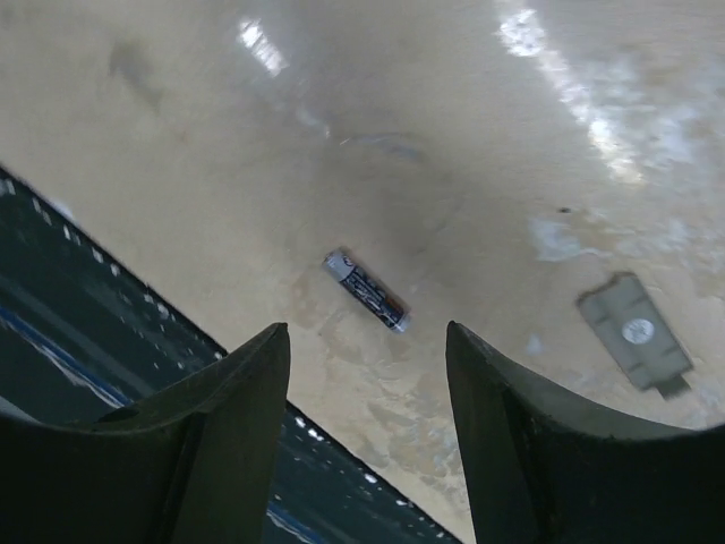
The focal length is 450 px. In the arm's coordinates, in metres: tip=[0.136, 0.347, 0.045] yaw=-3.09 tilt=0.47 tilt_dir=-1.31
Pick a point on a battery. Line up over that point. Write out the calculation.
Battery: pixel (343, 269)
Where the gripper would land: (377, 287)
Offset right in the image: about -0.014 m
Offset up in the image: about 0.008 m
Image right, in the arm's axes = (cos(yaw), sin(yaw)) = (cos(-3.09), sin(-3.09)) = (-0.999, -0.052)
Image up, in the arm's axes = (-sin(yaw), cos(yaw)) = (0.052, -0.999)
Move = offset right * image right + offset up * image up = -0.014 * (-0.999, -0.052) + 0.008 * (0.052, -0.999) = (0.014, -0.007) m
Target = tip + move = (0.136, 0.347) + (0.014, -0.007) = (0.150, 0.340) m
Distance to move = sqrt(0.014^2 + (-0.007)^2) = 0.016 m
Already lined up (within 0.02 m)? 0.016 < 0.02, so yes
